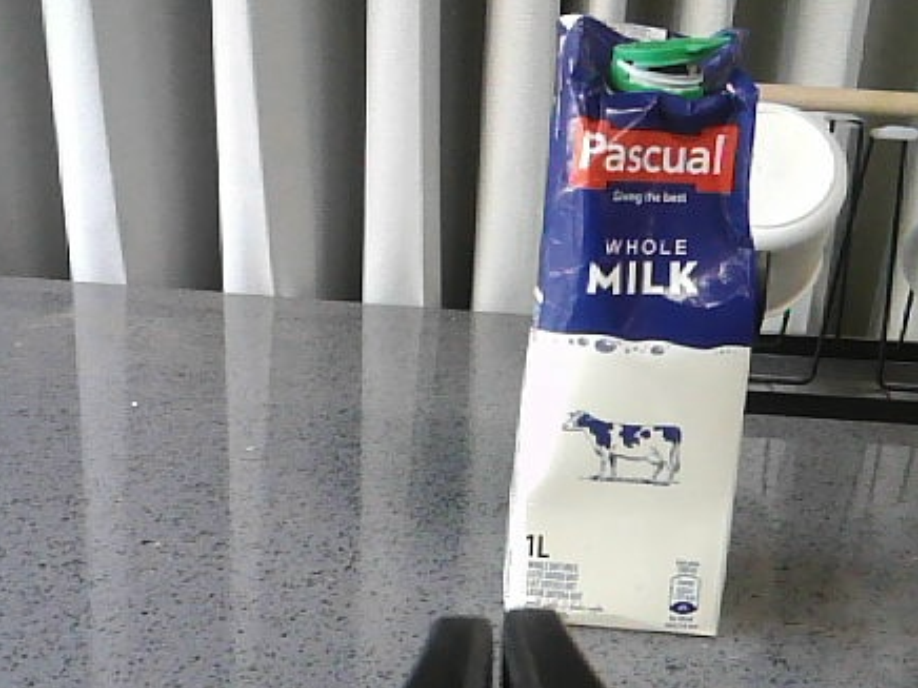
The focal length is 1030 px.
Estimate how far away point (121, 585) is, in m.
0.38
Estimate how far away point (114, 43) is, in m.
0.72
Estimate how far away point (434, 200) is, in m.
0.76
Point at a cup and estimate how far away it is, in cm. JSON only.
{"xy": [799, 165], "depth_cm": 53.0}
